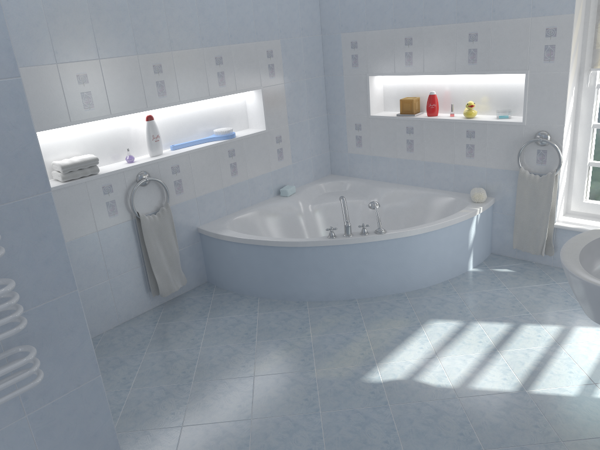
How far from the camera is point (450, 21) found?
362 cm

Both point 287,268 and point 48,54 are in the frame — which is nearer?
point 48,54

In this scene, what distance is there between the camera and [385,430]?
2347mm

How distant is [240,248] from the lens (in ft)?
11.7

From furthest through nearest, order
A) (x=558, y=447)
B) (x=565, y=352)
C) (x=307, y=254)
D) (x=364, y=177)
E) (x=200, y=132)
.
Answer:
(x=364, y=177) → (x=200, y=132) → (x=307, y=254) → (x=565, y=352) → (x=558, y=447)

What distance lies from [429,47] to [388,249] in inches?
60.9

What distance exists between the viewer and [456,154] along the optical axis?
154 inches

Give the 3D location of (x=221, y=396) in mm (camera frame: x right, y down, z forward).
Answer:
(-404, 883, 2667)

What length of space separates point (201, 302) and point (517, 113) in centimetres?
261

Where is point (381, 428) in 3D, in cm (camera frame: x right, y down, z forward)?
(37, 92, 236)

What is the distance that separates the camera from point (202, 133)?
391 centimetres

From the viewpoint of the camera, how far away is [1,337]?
55.2 inches

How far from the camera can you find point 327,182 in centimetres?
461

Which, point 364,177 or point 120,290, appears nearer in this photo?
point 120,290

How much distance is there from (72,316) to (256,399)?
1.22 m

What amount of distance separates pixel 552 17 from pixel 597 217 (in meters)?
1.37

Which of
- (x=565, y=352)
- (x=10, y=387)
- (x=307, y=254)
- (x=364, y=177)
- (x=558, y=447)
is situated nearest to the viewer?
(x=10, y=387)

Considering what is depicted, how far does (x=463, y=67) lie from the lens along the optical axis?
366cm

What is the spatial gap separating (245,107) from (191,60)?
74cm

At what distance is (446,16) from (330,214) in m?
1.72

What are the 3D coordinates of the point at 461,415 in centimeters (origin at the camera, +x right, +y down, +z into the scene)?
(74, 88, 239)

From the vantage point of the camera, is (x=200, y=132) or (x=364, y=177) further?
(x=364, y=177)

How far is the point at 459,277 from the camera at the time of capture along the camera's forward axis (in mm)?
3652
